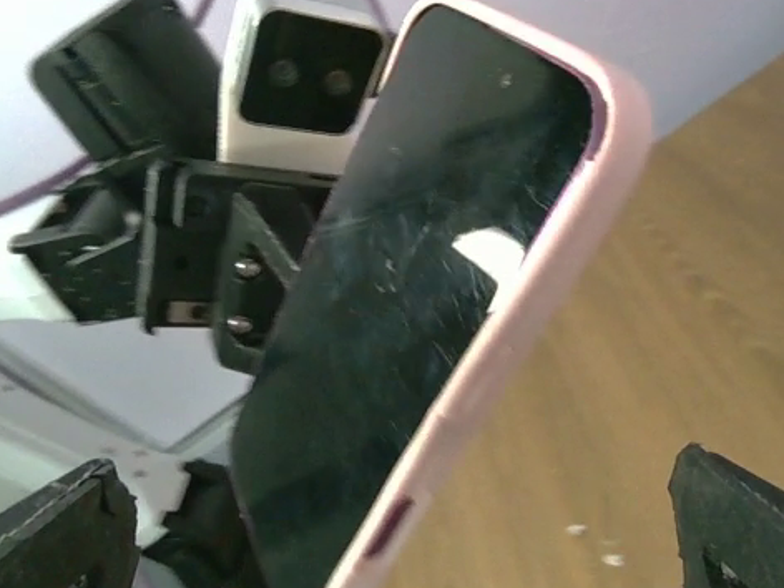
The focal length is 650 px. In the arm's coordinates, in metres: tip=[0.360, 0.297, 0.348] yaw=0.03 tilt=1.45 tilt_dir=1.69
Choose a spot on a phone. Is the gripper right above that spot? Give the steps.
Phone: pixel (382, 318)
Going straight down, the gripper lands: below the image
Error right in the image ≈ -0.008 m
Error up in the image ≈ 0.049 m
Image right, in the arm's axes = (cos(yaw), sin(yaw)) = (cos(0.03), sin(0.03)) = (1.000, 0.030)
Image up, in the arm's axes = (-sin(yaw), cos(yaw)) = (-0.030, 1.000)
Move = error right * image right + error up * image up = -0.008 * (1.000, 0.030) + 0.049 * (-0.030, 1.000) = (-0.009, 0.049) m
Goal = tip + move = (0.360, 0.297) + (-0.009, 0.049) = (0.351, 0.346) m
Distance to move = sqrt((-0.009)^2 + 0.049^2) = 0.050 m
Lined up (within 0.02 m)? 0.050 >= 0.02, so no
